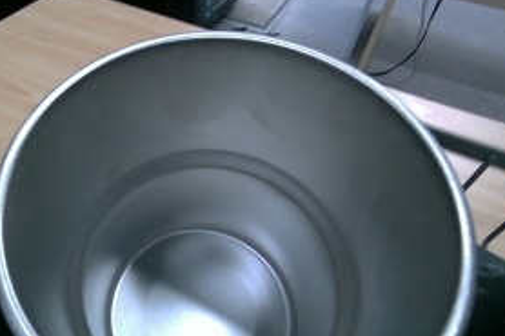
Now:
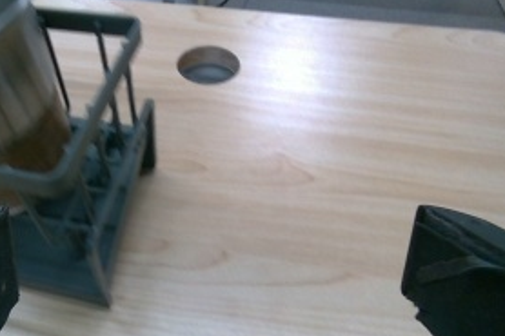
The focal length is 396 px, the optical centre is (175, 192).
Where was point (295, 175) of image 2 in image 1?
out of view
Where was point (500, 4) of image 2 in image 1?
out of view
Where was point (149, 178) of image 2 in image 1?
out of view
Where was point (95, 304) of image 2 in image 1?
out of view
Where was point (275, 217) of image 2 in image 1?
out of view
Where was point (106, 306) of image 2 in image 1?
out of view
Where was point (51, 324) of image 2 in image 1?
out of view
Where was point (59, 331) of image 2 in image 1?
out of view
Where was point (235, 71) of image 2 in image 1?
out of view
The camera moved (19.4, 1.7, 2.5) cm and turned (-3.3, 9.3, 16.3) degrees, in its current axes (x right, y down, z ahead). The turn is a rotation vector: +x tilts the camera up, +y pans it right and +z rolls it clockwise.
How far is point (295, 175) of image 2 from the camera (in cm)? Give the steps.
Match in image 1: out of view, so can't triangulate
Depth by eye ≈ 24.7 cm
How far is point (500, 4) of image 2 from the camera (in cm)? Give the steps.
Match in image 1: out of view, so can't triangulate
Depth by eye ≈ 152.2 cm
